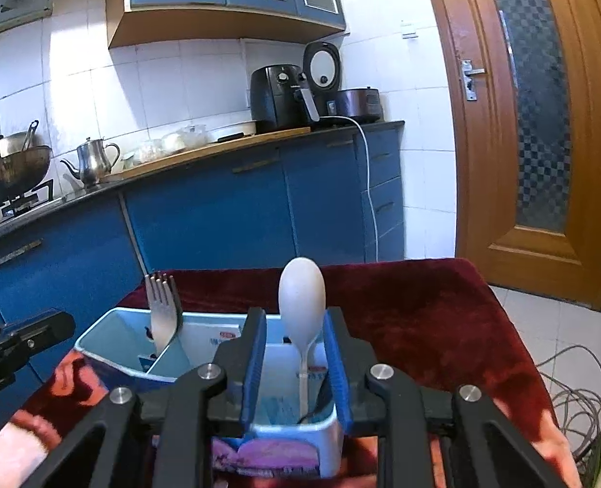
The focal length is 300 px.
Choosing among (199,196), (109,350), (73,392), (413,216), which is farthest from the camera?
(413,216)

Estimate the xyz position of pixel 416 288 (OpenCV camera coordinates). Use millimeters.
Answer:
(155, 59, 372)

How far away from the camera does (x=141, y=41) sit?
2.782ft

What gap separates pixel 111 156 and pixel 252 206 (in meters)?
0.56

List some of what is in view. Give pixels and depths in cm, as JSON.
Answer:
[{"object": "white spoon", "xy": [302, 292], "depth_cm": 16.5}, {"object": "light-blue divided utensil holder", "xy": [98, 333], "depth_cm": 19.5}, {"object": "metal fork", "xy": [164, 316], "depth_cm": 19.9}]

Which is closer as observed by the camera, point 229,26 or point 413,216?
point 229,26

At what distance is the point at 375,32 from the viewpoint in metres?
1.16

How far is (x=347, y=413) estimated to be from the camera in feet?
0.23

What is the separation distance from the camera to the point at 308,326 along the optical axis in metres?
0.17

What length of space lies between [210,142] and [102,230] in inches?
22.22

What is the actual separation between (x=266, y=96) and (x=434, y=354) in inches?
42.51

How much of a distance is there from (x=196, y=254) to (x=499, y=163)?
1.21 metres

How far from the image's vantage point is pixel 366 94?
117.8 cm

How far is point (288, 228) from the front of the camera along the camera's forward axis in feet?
3.03

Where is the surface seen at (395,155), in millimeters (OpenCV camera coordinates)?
(460, -423, 1338)

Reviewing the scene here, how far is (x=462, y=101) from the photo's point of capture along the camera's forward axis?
103.2 cm

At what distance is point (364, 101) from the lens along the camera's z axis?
1.19 meters

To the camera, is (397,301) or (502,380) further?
(397,301)
